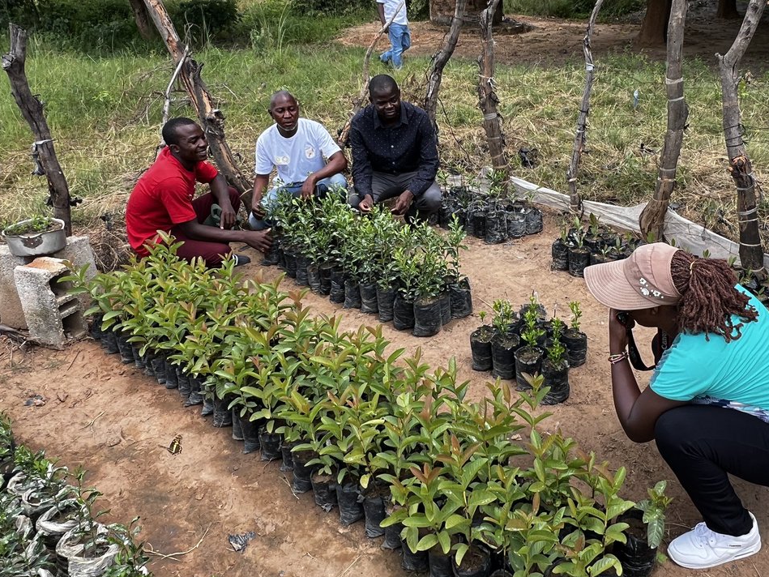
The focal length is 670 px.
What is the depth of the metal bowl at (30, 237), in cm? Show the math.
Opposite edges: (3, 238), (65, 230)
Actual span ≈ 35.7 cm
Apparent span = √((65 - 3)² + (238 - 230)²) = 63 px
Depth = focal length × actual span / apparent span = 670 × 35.7 / 63 = 379.7 cm
